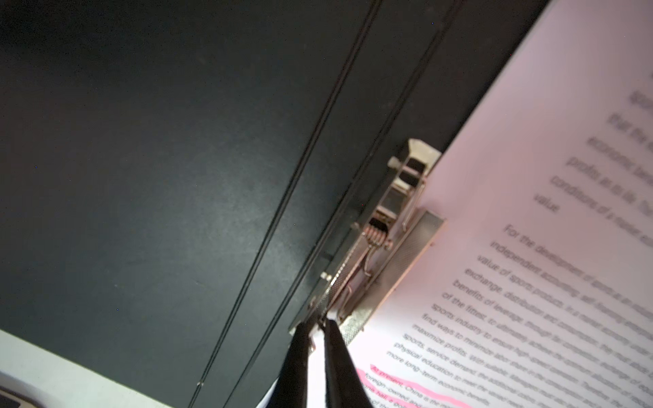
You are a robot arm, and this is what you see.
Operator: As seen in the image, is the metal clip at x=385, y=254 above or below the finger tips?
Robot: Above
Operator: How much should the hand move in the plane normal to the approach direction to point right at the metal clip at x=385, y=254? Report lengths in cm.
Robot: Right 2.9 centimetres and up 2.9 centimetres
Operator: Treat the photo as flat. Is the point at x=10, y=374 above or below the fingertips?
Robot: Below
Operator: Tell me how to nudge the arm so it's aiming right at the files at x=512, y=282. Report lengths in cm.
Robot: Right 7.9 centimetres and up 2.1 centimetres
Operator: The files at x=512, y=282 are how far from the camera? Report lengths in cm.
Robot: About 9.0 centimetres
